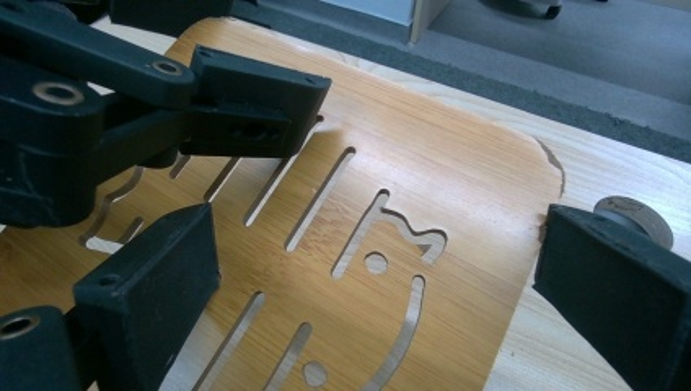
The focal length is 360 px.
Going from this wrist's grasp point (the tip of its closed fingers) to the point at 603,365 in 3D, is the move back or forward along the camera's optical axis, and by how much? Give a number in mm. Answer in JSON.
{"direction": "forward", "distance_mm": 80}

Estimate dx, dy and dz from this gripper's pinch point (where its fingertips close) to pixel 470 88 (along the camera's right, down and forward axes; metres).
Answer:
(0.445, -0.390, 1.159)

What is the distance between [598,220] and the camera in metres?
0.075

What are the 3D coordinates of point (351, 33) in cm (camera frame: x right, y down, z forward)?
(2.9, -68.1, 148.6)

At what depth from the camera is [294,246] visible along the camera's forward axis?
0.292 feet

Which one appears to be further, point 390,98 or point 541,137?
point 541,137

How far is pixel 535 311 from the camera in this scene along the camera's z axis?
20.8 centimetres

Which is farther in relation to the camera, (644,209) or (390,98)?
(644,209)

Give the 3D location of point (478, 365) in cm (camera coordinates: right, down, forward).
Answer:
(2.9, 3.7, 7.6)

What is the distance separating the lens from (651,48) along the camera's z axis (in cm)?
142.5

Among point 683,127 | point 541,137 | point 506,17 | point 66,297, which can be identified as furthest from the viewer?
point 506,17

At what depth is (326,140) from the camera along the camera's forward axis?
3.84 inches

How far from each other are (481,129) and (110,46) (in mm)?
85

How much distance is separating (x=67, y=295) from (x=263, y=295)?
2.07 inches

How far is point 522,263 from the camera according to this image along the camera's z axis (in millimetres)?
82

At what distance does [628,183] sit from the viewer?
10.49 inches

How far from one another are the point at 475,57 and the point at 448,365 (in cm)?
151.0

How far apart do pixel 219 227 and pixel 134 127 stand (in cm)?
4.1

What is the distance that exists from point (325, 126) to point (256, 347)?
0.059 m

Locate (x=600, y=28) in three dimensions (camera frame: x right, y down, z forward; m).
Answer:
(1.101, -0.716, 1.507)

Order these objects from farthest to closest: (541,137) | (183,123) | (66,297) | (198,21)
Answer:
1. (541,137)
2. (198,21)
3. (66,297)
4. (183,123)

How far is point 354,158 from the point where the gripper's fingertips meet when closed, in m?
0.025

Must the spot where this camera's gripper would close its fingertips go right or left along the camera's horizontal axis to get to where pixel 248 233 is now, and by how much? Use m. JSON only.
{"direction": "left", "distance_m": 0.033}

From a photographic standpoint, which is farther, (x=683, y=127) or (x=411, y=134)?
(x=683, y=127)

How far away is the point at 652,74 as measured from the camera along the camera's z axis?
4.348 feet

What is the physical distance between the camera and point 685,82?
4.254 ft

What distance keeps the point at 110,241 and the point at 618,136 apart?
142.1cm
